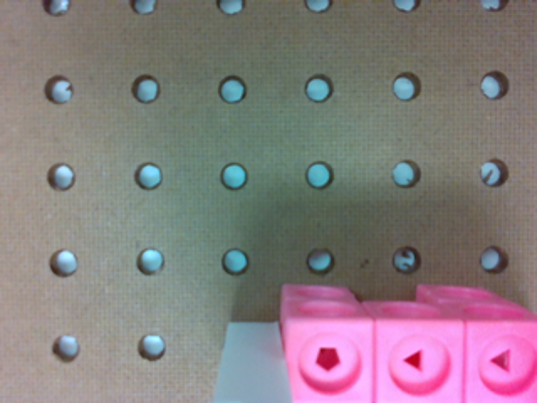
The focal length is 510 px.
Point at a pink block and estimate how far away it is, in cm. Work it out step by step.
Location: (418, 336)
Edge pixels: (376, 351), (462, 351)
Size in the image = 462 - 376 = 86 px
Physical size ≈ 1.9 cm
Distance = focal length · physical size / size in the image = 510 · 1.9 / 86 = 11.3 cm
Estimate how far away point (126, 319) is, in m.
0.149
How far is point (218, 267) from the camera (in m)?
0.148
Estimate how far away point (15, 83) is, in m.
0.147
